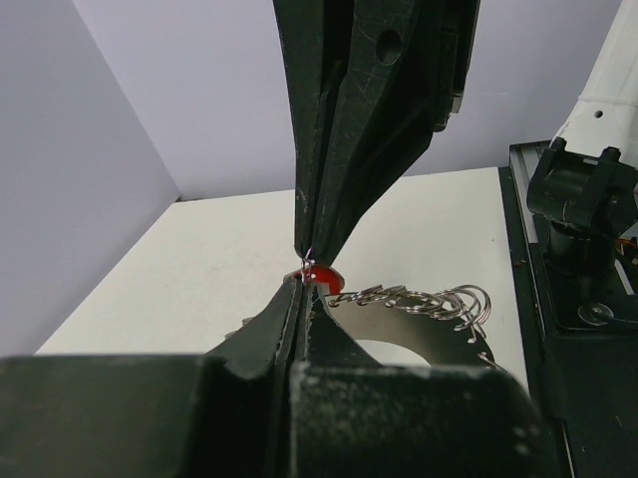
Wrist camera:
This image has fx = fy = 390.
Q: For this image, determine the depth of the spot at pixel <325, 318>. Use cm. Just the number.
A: 10.3
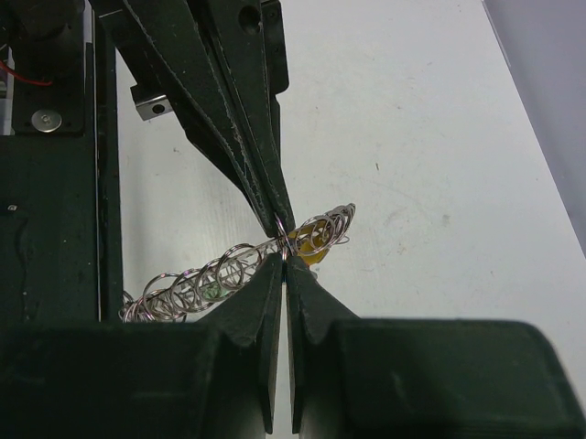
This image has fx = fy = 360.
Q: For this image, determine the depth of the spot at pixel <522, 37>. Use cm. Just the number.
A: 69.5
